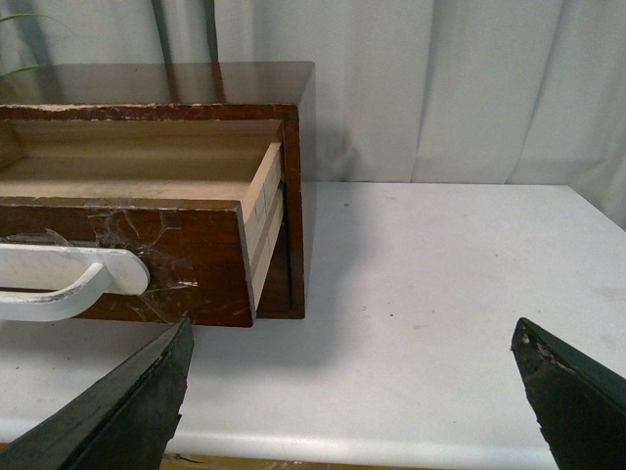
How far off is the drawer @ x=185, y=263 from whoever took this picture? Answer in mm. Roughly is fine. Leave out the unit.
201
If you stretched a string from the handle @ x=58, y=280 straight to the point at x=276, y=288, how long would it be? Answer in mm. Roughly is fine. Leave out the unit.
194
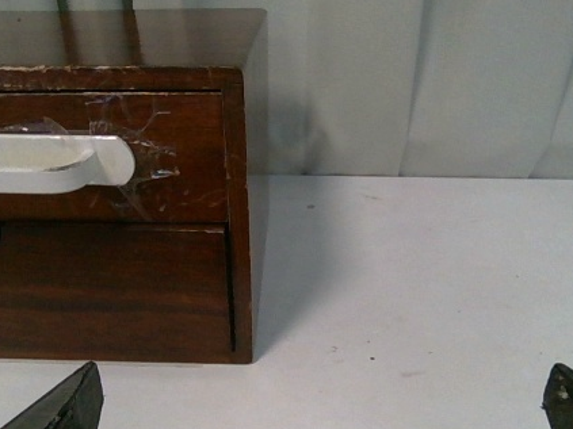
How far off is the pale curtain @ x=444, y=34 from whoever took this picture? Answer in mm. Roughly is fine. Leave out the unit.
591
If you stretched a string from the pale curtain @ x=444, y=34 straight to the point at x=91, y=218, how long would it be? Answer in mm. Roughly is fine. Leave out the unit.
433
